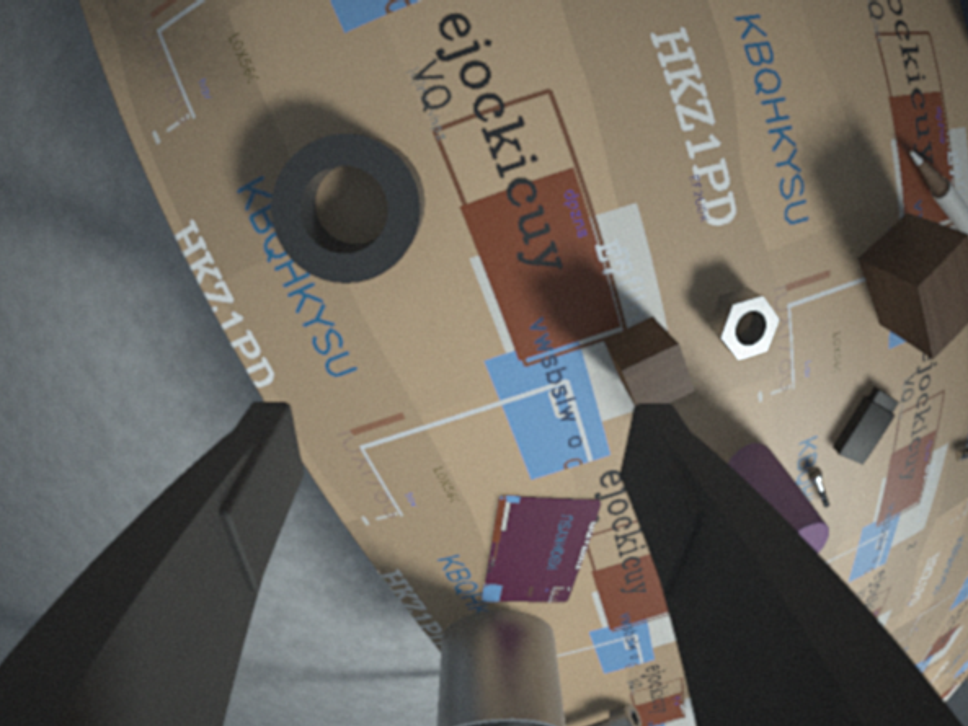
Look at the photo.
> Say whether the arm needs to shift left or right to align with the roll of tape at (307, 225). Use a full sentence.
To center on the roll of tape at (307, 225), the arm must translate left.
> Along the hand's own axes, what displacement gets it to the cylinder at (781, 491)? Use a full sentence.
For the tool tip to get to the cylinder at (781, 491), move it 0.148 meters right, 0.078 meters down and 0.069 meters forward.
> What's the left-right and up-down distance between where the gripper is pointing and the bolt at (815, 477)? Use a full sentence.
Relative to where the gripper currently aims, the bolt at (815, 477) lies 0.201 meters right and 0.097 meters down.
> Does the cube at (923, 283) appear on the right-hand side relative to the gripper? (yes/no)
yes
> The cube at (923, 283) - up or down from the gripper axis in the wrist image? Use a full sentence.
For the fingers to point right at the cube at (923, 283), the wrist-cam view says move up.
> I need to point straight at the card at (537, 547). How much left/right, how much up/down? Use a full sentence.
The lateral and vertical move bringing the gripper in line with the card at (537, 547) is 0.042 meters right and 0.144 meters down.
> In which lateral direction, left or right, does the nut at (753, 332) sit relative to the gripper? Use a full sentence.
From the hand's current position, the nut at (753, 332) is to the right.
